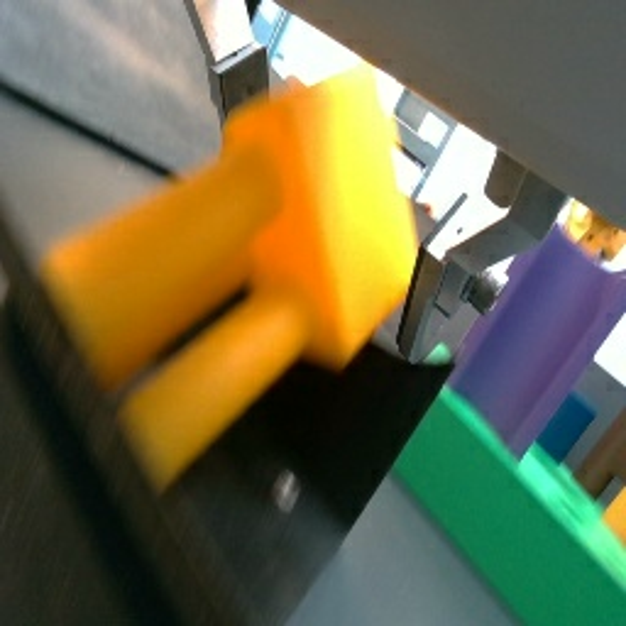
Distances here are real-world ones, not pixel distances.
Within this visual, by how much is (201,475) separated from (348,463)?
58 millimetres

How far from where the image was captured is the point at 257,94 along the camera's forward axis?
14.5 centimetres

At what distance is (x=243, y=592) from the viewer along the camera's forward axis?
0.332ft

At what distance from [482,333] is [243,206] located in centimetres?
18.8

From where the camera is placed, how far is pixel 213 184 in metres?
0.098

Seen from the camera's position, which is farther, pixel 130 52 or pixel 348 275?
pixel 130 52

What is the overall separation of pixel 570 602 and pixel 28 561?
0.796 feet

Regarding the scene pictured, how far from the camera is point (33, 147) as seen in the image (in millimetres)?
221

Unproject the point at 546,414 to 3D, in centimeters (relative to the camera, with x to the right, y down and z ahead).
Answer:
(14.0, 4.4, 22.0)

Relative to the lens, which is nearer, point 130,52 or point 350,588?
point 350,588

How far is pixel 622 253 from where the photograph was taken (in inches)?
21.59

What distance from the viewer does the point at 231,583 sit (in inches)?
3.97

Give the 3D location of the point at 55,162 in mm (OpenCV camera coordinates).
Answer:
(-151, -68, 227)

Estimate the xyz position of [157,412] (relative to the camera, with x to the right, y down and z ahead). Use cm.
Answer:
(-3.4, 1.7, 8.7)

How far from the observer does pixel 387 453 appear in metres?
0.143

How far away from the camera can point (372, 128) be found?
0.377 ft

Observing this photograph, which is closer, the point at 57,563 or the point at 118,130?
the point at 57,563

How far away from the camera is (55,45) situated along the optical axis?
0.888 feet

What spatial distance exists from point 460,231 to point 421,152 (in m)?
2.568

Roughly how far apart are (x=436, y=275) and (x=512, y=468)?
15.4cm

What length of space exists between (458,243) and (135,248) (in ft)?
0.255

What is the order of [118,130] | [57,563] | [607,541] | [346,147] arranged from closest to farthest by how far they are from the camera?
[57,563]
[346,147]
[607,541]
[118,130]

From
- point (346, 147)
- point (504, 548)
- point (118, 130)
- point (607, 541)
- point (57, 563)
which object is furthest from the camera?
point (118, 130)
